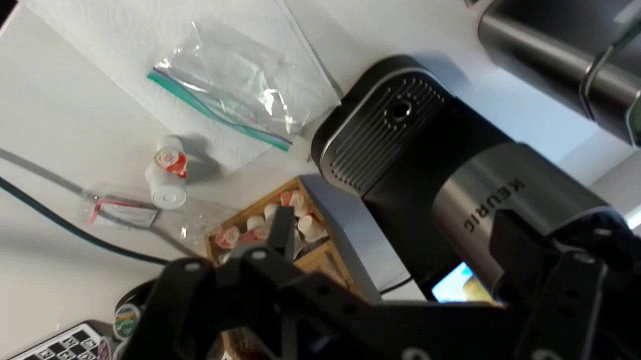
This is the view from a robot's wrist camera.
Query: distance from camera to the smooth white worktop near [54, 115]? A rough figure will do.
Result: about 37 centimeters
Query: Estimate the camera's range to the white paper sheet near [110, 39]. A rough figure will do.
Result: about 34 centimeters
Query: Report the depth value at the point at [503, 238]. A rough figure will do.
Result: about 15 centimeters
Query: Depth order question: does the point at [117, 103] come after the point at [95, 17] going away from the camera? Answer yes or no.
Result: yes
